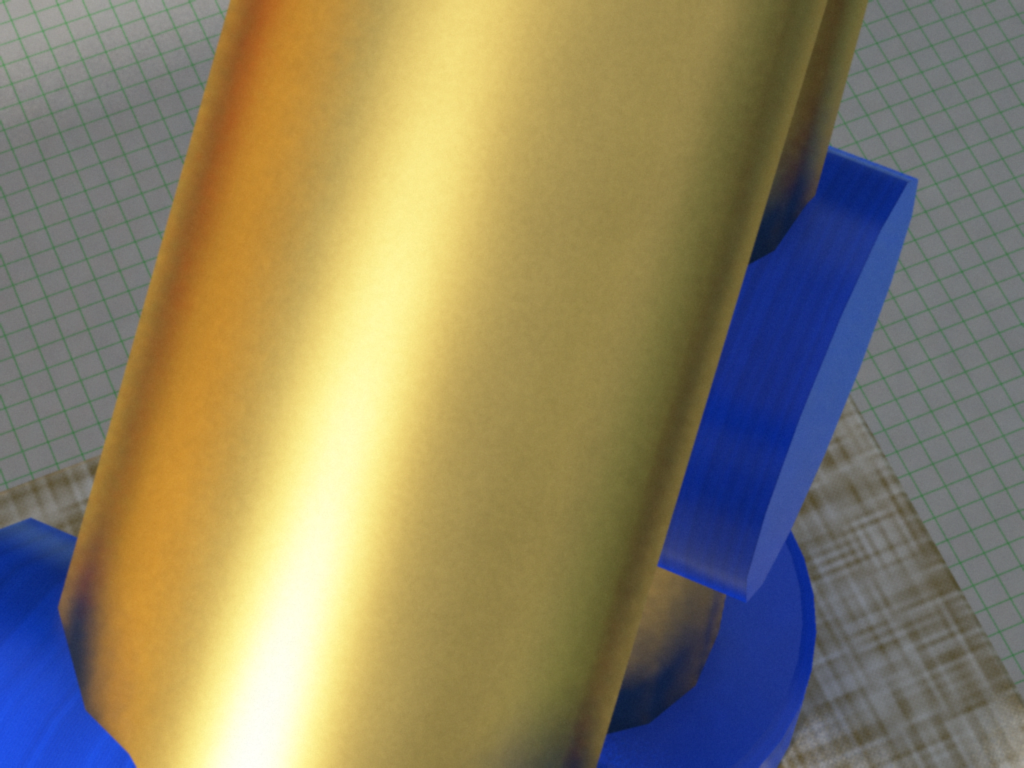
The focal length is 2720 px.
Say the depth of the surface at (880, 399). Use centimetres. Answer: 182.8 centimetres.
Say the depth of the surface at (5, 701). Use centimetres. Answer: 32.1 centimetres.
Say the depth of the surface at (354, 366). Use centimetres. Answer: 30.9 centimetres.
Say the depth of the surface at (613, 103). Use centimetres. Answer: 30.9 centimetres.
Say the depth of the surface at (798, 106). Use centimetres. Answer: 48.7 centimetres.
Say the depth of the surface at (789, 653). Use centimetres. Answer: 69.5 centimetres.
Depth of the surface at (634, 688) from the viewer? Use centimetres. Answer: 66.1 centimetres.
